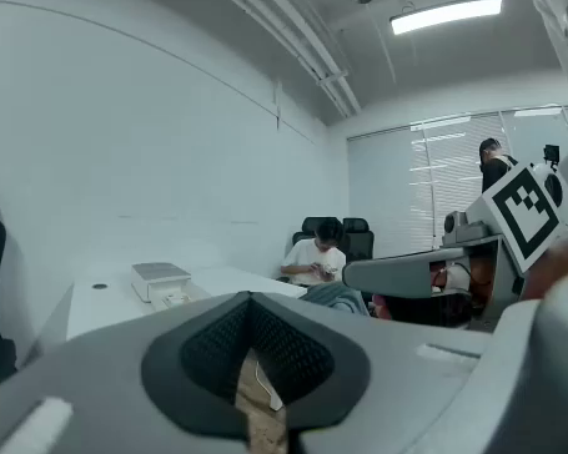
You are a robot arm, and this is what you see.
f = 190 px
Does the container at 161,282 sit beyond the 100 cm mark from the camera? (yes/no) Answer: no
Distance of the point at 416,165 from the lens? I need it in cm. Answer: The point at 416,165 sits about 230.4 cm away.
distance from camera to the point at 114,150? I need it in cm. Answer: Maybe 64.2 cm.
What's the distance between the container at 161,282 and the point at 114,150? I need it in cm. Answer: ~69.2 cm
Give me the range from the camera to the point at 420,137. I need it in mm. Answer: Estimated at 2243 mm.
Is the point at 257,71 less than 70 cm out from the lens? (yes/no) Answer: no
